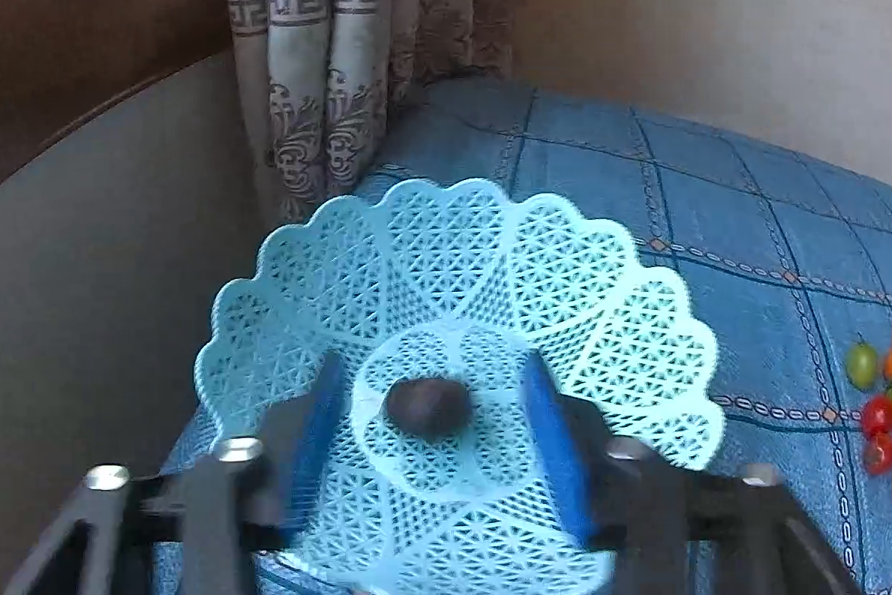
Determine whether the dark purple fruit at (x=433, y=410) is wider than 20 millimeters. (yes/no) Yes
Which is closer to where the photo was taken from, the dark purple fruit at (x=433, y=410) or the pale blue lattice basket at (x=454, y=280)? The dark purple fruit
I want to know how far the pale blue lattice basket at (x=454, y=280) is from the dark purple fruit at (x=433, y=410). 9.7 centimeters
